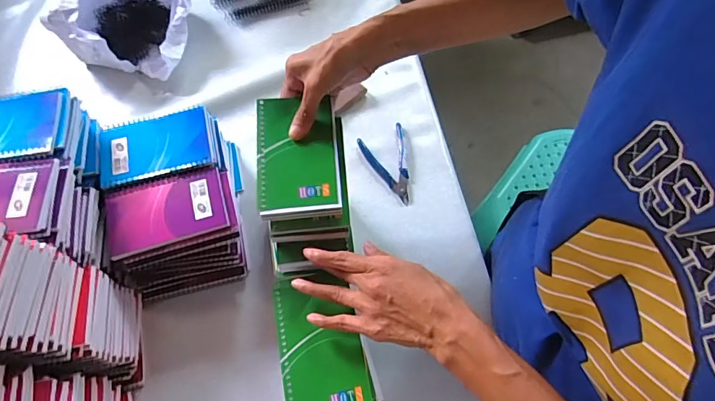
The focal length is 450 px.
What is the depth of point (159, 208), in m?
0.50
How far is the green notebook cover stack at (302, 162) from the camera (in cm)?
46.5
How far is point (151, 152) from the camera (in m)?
0.54
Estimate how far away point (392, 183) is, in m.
0.63
